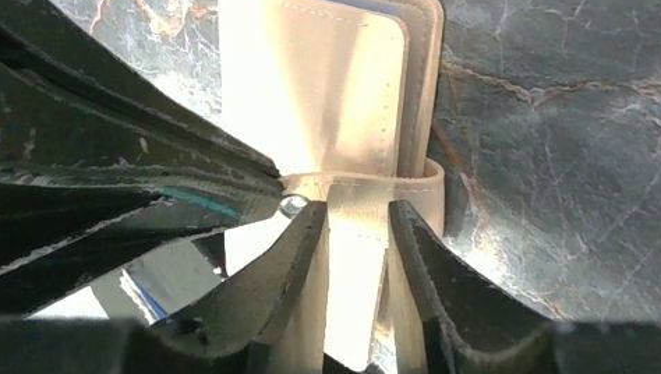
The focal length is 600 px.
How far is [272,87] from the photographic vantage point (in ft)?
0.557

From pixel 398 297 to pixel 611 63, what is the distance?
2.47 inches

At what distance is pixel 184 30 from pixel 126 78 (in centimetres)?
12.7

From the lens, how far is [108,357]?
0.034 m

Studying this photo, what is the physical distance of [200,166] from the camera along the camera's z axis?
12.1 centimetres

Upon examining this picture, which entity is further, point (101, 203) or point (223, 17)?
point (223, 17)

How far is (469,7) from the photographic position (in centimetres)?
13.5

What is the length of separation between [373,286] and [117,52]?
0.178m

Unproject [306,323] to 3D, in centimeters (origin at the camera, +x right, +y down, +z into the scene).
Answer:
(-0.4, 2.1, 9.5)

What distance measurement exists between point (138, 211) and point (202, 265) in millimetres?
148

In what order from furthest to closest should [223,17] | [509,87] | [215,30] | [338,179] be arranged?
[215,30] → [223,17] → [338,179] → [509,87]

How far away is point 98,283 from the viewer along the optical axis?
1.179ft

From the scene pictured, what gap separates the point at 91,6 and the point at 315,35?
7.03 inches

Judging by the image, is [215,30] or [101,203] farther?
[215,30]

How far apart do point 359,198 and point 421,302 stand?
0.071 metres

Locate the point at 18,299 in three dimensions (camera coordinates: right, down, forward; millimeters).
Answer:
(-63, 22, 127)

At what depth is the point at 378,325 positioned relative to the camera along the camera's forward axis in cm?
18.3

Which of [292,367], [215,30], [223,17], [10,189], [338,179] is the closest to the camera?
[292,367]

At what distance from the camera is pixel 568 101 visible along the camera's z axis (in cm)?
12.4

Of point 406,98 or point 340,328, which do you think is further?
point 340,328

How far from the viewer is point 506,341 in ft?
0.228

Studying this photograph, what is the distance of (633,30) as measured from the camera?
0.110m

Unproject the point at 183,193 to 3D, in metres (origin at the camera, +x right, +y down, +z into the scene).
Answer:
(-0.030, 0.001, 0.125)
